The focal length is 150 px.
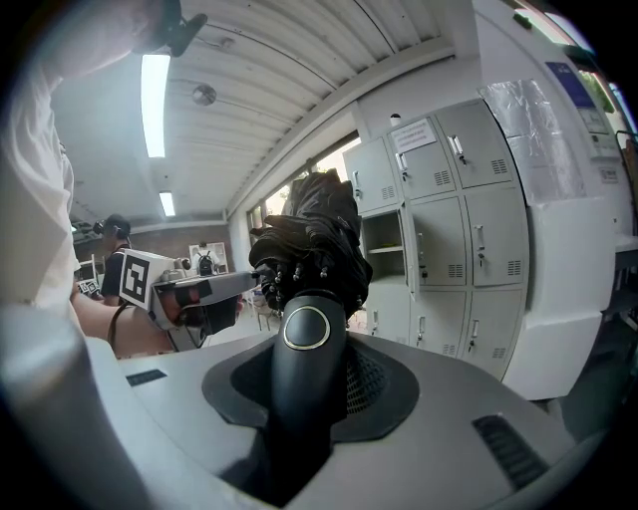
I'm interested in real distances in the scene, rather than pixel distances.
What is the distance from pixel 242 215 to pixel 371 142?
395.0 centimetres

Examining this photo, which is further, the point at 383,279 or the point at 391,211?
the point at 383,279

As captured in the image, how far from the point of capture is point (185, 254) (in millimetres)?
3358

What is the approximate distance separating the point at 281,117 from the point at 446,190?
2024 mm

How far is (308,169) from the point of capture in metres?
2.16

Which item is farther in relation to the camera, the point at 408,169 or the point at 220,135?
the point at 220,135

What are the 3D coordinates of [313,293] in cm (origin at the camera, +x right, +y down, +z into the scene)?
(-0.3, 2.8, 10.5)

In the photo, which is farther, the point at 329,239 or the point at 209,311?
the point at 209,311

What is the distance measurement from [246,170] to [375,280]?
2983 millimetres

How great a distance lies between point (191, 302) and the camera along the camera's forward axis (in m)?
0.15

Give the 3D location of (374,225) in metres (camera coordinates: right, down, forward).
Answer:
(0.442, -0.227, 1.135)

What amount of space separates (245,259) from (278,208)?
5.793 ft

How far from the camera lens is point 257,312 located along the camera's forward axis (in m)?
2.38

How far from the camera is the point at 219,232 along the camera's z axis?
409.9 cm

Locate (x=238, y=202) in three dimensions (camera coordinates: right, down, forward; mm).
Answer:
(-1995, -1302, 3427)

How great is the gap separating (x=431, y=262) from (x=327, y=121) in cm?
188.9

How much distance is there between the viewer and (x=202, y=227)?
371.3 centimetres

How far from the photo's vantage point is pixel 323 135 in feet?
5.35

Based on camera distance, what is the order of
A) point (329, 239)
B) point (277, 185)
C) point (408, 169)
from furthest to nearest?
1. point (277, 185)
2. point (408, 169)
3. point (329, 239)

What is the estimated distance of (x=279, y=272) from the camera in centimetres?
11.1

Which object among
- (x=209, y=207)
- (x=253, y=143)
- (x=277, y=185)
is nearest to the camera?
(x=253, y=143)

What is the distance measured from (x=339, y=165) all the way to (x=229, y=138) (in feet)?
5.26

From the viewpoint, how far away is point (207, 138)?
1.47 metres
